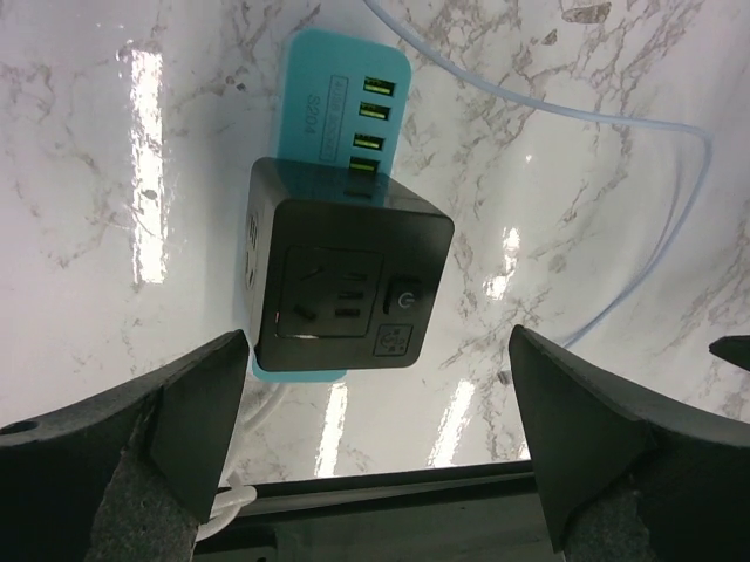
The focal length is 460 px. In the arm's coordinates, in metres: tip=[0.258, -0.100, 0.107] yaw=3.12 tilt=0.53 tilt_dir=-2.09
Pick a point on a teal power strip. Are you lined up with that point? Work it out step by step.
Teal power strip: at (345, 87)
Going straight down, the gripper lands at: (370, 328)
Error right in the image ≈ 0.004 m
Error up in the image ≈ 0.075 m
Image right, in the arm's axes = (cos(yaw), sin(yaw)) = (cos(3.12), sin(3.12)) = (-1.000, 0.022)
Image up, in the arm's axes = (-sin(yaw), cos(yaw)) = (-0.022, -1.000)
Move = error right × image right + error up × image up = 0.004 × (-1.000, 0.022) + 0.075 × (-0.022, -1.000) = (-0.006, -0.075) m
Goal = tip + move = (0.258, -0.100) + (-0.006, -0.075) = (0.252, -0.175) m
Length of the move = √((-0.006)² + (-0.075)²) = 0.075 m
Lined up (within 0.02 m)? 0.075 ≥ 0.02, so no
